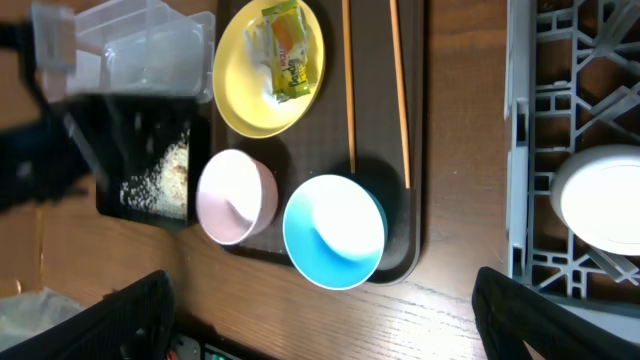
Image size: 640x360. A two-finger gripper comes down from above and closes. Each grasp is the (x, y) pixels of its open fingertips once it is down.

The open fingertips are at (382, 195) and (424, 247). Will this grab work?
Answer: No

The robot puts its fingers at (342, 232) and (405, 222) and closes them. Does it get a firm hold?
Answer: Yes

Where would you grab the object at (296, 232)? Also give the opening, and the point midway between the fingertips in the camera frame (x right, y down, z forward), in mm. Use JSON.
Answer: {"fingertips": [[341, 229], [361, 290]], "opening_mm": 68, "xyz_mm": [37, 88, 353]}

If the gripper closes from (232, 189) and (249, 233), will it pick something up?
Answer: No

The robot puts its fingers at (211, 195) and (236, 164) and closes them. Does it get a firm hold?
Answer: No

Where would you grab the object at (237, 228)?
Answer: [[244, 218], [247, 251]]

